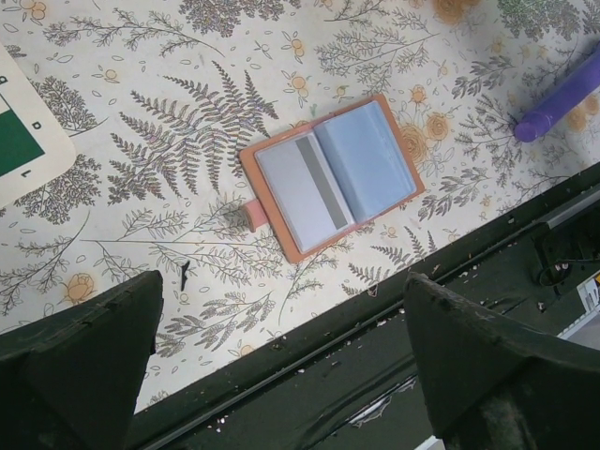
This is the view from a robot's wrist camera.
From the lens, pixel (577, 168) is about 0.504 m away.
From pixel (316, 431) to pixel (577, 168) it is 0.441 m.
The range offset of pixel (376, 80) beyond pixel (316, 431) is 0.060 m.
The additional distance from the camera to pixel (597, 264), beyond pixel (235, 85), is 0.133 m.
